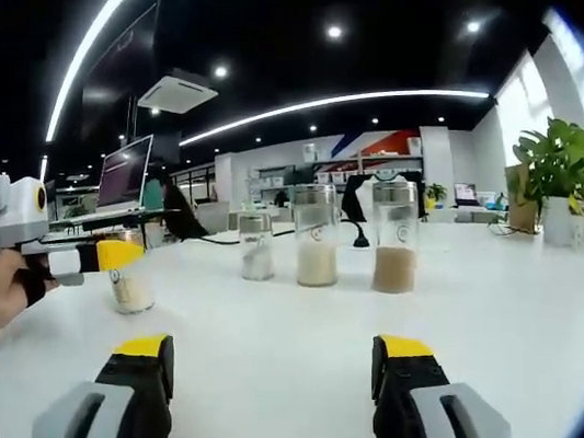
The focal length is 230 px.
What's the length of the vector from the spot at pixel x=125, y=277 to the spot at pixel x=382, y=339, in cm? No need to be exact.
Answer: That's roughly 23 cm.
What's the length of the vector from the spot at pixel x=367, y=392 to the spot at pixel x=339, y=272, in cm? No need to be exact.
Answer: That's roughly 23 cm.
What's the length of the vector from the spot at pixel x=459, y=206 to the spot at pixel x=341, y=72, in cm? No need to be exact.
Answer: That's roughly 262 cm.
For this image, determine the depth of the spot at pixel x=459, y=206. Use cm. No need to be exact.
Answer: Estimated at 245 cm.
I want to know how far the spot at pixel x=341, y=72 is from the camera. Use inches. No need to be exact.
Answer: Roughly 122 in from the viewpoint.
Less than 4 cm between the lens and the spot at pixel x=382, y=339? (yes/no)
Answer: No
